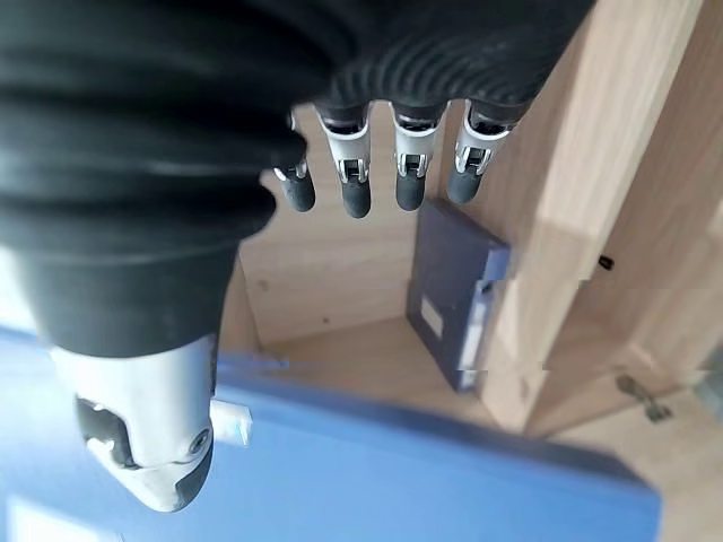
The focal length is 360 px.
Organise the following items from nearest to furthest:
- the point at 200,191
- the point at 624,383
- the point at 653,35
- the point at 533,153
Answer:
1. the point at 200,191
2. the point at 653,35
3. the point at 533,153
4. the point at 624,383

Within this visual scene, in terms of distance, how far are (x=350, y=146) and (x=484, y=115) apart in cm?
5.2

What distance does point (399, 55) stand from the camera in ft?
0.213

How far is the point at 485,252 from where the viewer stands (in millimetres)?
512

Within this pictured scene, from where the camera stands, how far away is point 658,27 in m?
0.299

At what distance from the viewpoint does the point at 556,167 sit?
417 millimetres

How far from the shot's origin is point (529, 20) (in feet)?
0.198

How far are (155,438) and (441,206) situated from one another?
604 millimetres

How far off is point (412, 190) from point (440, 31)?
125 millimetres

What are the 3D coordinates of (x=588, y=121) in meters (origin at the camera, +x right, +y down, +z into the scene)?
(0.256, -0.173, 0.373)

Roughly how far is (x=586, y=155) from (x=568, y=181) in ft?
0.107

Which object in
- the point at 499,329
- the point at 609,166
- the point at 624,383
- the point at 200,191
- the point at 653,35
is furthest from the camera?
the point at 624,383

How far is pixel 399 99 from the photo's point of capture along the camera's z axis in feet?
0.267

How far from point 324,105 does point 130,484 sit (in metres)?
0.099

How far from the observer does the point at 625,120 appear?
0.339 meters

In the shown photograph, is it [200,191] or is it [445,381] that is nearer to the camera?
[200,191]

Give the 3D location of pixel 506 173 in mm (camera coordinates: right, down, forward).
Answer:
(224, -157, 491)

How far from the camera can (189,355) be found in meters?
0.067

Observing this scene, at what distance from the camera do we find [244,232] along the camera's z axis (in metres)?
0.062

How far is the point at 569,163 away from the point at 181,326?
1.521 ft

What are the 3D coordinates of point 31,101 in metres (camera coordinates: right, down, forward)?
(-0.036, -0.021, 0.041)

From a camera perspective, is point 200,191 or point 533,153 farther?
point 533,153

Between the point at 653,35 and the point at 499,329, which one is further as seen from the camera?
the point at 499,329
